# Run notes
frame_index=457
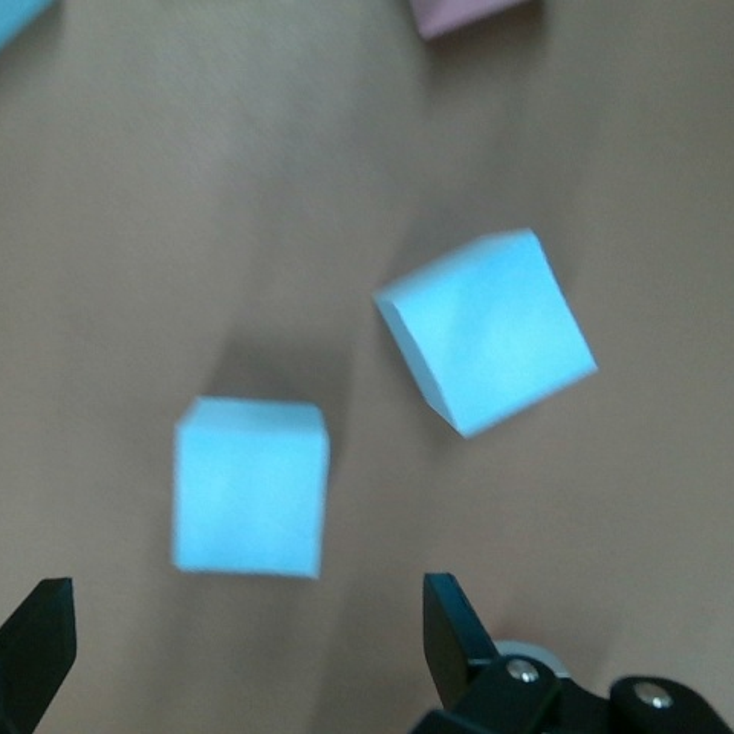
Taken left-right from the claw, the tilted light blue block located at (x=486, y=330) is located 8.9 cm right.
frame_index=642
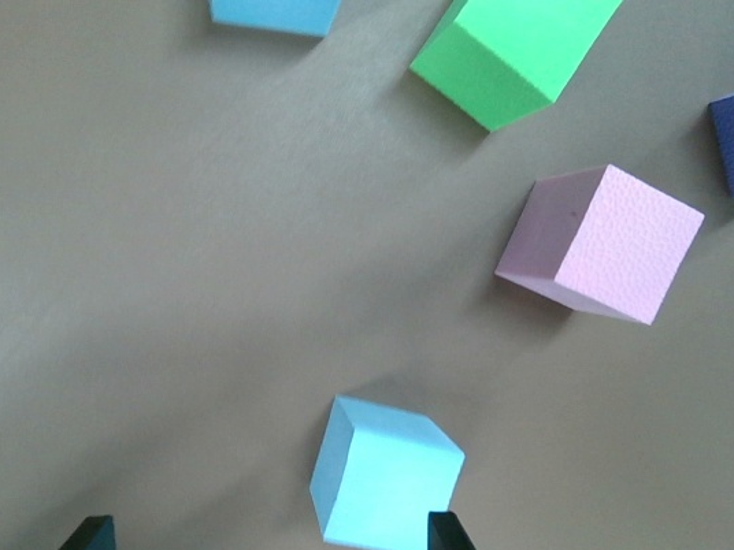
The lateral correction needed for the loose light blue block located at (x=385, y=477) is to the right.
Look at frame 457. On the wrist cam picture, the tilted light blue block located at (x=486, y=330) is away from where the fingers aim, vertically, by 6.6 cm up.
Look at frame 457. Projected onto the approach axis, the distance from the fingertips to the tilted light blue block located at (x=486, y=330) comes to 7.5 cm.
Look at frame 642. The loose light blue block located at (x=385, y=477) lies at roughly 26.5 cm from the camera.
